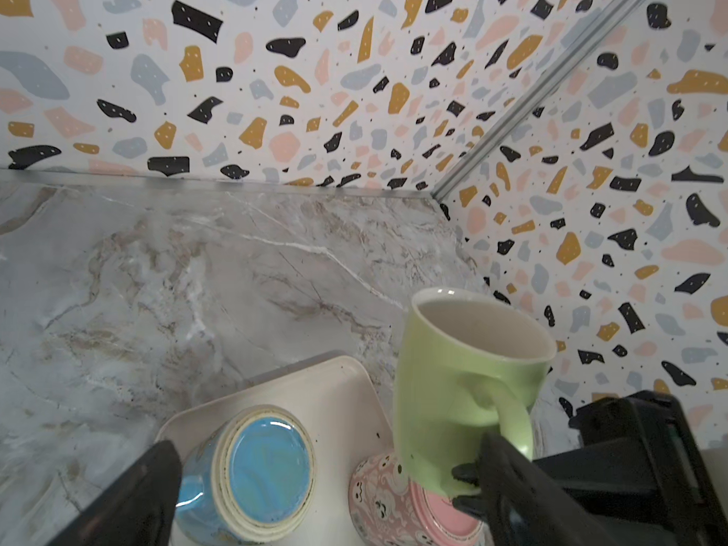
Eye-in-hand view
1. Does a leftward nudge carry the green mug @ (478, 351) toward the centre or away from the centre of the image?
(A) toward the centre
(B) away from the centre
A
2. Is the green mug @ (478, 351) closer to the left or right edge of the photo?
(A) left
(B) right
B
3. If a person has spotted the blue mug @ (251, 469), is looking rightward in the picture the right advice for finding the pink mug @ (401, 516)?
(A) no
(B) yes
B
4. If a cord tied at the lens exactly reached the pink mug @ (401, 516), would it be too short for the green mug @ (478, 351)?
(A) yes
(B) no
B
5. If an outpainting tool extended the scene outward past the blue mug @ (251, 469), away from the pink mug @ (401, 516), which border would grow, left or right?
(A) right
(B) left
B
